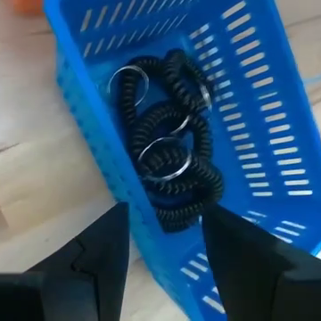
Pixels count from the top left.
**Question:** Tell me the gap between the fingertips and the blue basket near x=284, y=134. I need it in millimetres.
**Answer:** About 98 mm straight-line.

